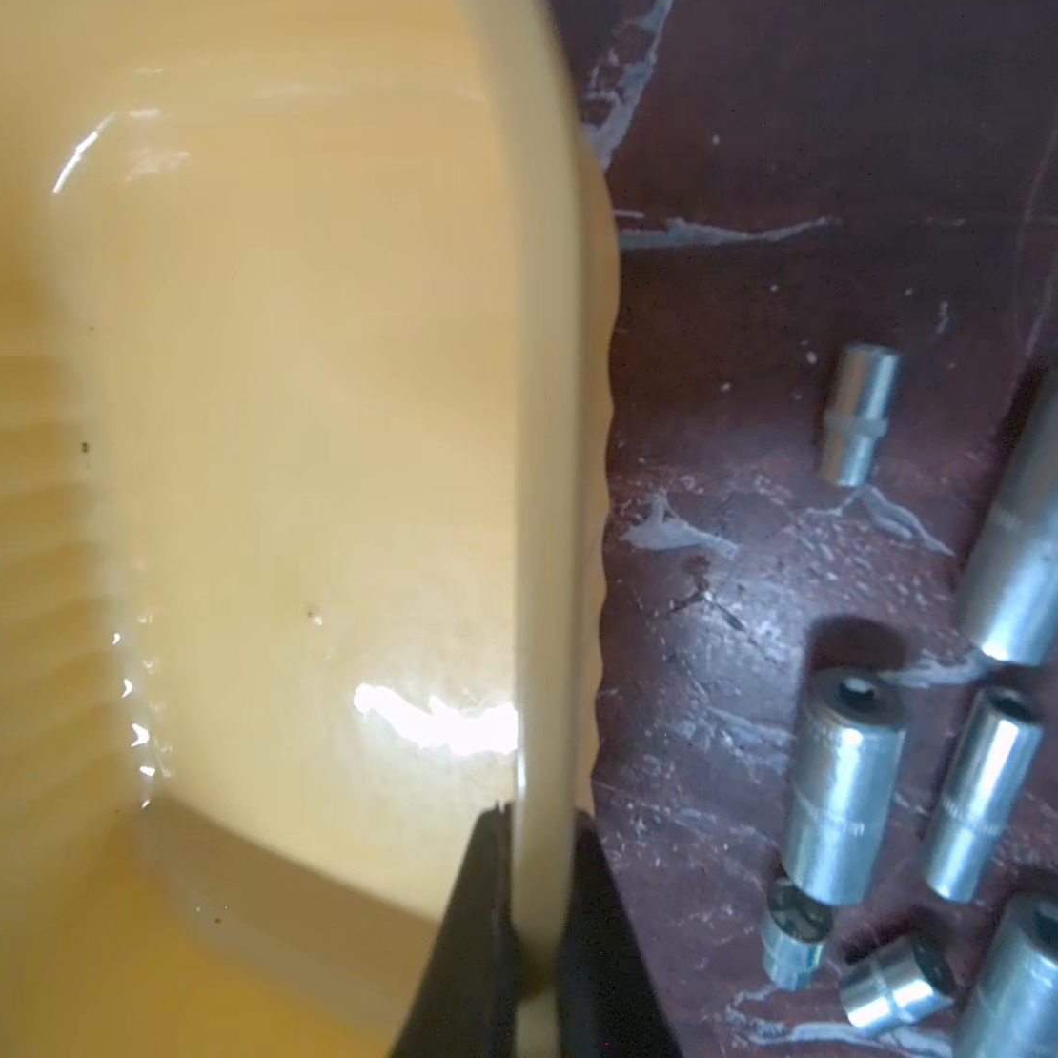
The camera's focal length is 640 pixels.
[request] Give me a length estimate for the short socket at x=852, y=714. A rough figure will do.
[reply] 0.05m
